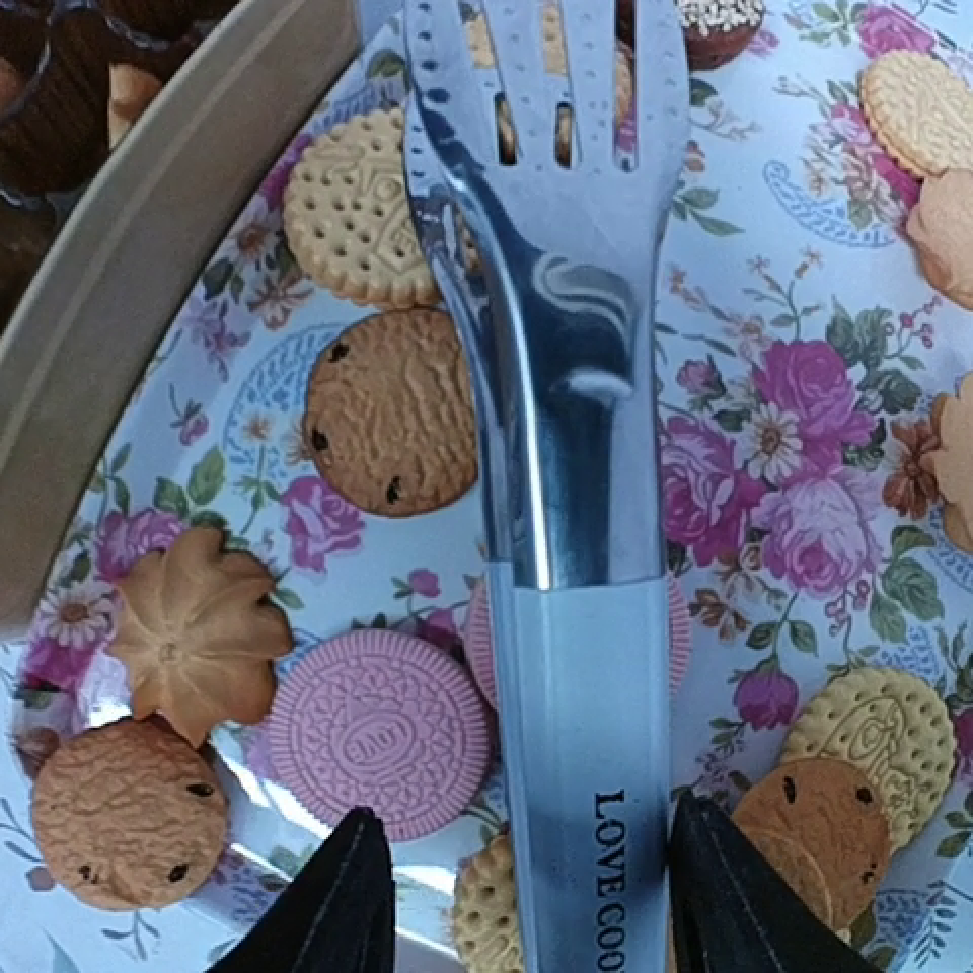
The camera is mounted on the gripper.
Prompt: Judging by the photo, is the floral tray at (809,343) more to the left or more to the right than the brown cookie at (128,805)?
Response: right

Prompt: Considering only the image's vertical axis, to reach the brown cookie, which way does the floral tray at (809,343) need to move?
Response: down

